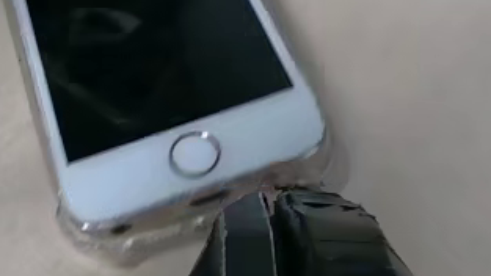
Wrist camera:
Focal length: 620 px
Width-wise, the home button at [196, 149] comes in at 0.010 meters.
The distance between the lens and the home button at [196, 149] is 0.127 meters.
